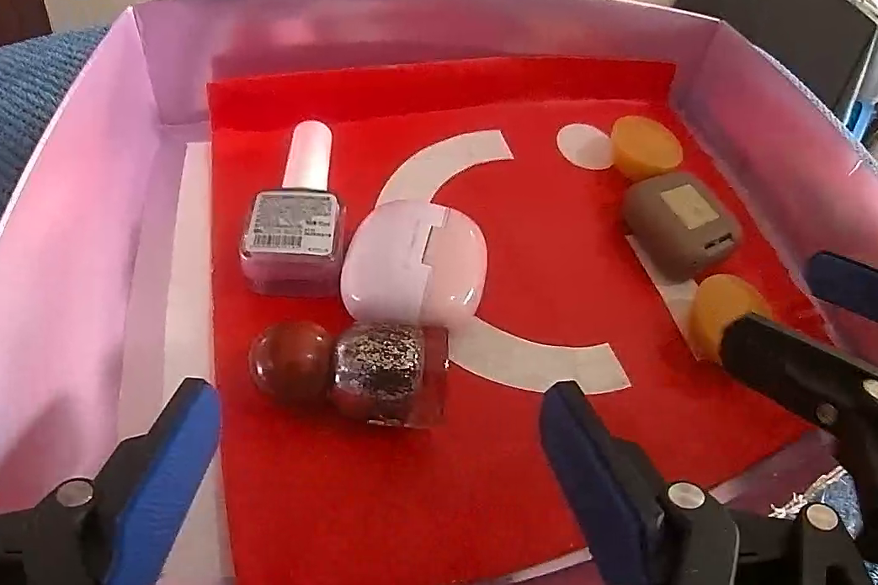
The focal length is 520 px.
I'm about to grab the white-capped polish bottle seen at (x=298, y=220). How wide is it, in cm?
Maybe 3.2 cm.

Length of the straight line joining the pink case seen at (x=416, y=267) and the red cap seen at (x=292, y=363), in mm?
49 mm

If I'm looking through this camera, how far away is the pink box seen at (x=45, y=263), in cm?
The camera is 12.2 cm from the pink box seen at (x=45, y=263).

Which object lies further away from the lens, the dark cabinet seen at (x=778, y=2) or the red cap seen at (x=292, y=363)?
The dark cabinet is deeper.

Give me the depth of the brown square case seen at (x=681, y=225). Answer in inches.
Approximately 7.4 in.

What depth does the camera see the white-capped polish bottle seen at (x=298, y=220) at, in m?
0.177 m, roughly.

